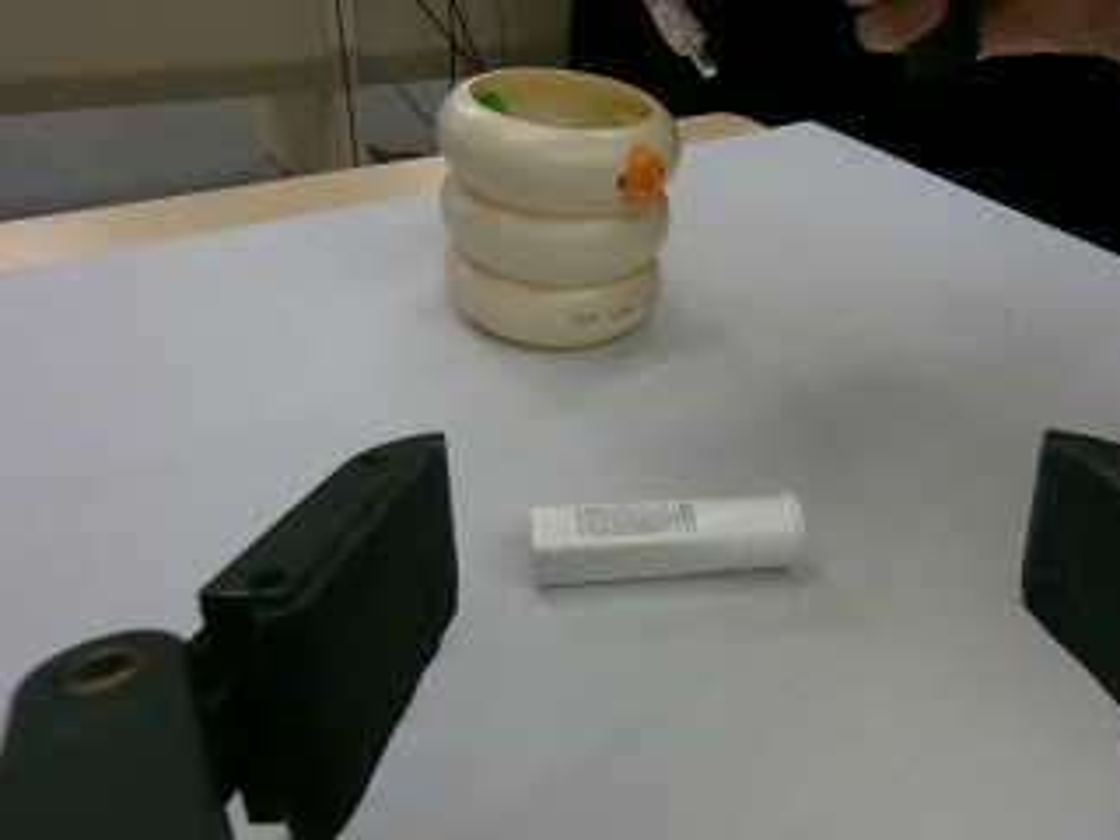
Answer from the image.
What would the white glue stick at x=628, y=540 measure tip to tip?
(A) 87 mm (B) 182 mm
A
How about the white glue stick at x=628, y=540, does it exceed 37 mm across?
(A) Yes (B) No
B
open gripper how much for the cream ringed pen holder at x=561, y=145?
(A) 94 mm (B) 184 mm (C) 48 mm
A
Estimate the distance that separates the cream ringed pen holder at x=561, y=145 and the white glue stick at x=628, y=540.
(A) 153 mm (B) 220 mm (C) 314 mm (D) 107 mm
A
